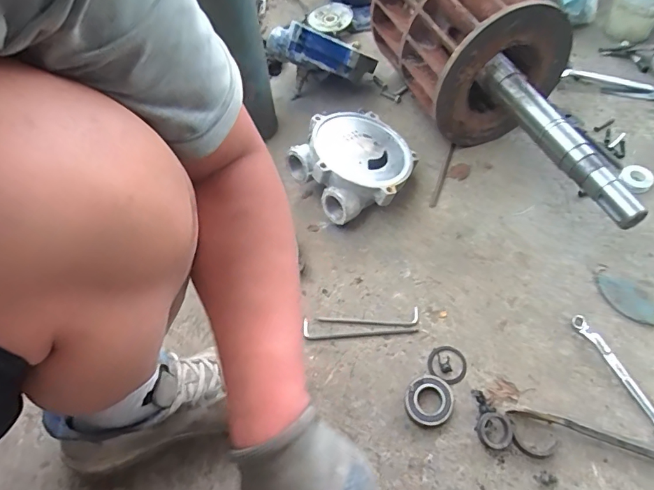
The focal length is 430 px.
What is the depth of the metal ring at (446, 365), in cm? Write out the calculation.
Edges: (426, 365), (467, 365)
Physical size ≈ 6.3 cm
Size in pixels = 467 - 426 = 41 px
Distance = focal length · physical size / size in pixels = 430 · 6.3 / 41 = 66.1 cm
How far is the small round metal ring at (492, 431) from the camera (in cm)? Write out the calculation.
Edges: (494, 411), (494, 450)
Physical size ≈ 5.3 cm
Size in pixels = 450 - 411 = 39 px
Distance = focal length · physical size / size in pixels = 430 · 5.3 / 39 = 58.4 cm
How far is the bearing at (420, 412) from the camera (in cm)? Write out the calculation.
Edges: (429, 374), (429, 427)
Physical size ≈ 7.7 cm
Size in pixels = 427 - 374 = 53 px
Distance = focal length · physical size / size in pixels = 430 · 7.7 / 53 = 62.5 cm
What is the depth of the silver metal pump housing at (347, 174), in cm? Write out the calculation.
Edges: (313, 115), (389, 204)
Physical size ≈ 22.8 cm
Size in pixels = √((389 - 313)² + (204 - 115)²) = 117 px
Distance = focal length · physical size / size in pixels = 430 · 22.8 / 117 = 83.8 cm
